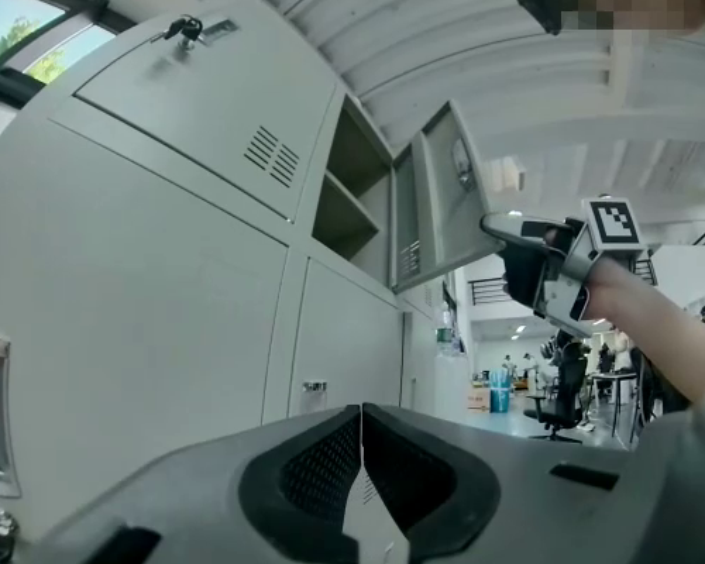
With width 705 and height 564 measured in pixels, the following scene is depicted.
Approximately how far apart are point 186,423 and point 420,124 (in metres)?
1.957

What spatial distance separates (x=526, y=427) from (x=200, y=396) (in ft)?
11.738

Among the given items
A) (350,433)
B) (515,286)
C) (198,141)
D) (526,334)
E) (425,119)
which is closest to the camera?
(350,433)

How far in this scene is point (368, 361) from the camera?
33.3cm

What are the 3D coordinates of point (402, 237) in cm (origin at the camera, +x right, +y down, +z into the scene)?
(11.7, -10.5, 49.2)

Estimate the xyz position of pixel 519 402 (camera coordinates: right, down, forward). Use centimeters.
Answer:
(338.8, 236.9, 323.8)

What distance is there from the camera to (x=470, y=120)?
4.061 feet

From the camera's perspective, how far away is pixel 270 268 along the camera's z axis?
0.211 meters

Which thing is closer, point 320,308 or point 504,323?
point 320,308

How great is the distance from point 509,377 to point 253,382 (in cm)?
472.9

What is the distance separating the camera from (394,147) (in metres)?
1.646

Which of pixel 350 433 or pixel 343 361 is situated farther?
pixel 343 361

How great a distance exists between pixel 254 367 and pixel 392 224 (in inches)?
17.77

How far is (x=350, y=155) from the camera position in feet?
1.932

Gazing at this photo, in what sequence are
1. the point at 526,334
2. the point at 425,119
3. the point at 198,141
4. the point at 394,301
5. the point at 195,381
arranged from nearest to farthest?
the point at 195,381 < the point at 198,141 < the point at 394,301 < the point at 425,119 < the point at 526,334

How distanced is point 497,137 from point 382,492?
5.918ft

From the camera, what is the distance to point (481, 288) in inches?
214.90

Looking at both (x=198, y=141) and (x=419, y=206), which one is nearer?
(x=198, y=141)

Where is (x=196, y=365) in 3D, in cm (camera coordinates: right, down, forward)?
(-12.3, 6.4, 13.7)

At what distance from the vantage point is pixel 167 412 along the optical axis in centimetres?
11.0

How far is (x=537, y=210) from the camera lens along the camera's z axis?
4.163m

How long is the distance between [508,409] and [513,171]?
4.732 m

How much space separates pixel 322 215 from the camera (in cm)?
52.2
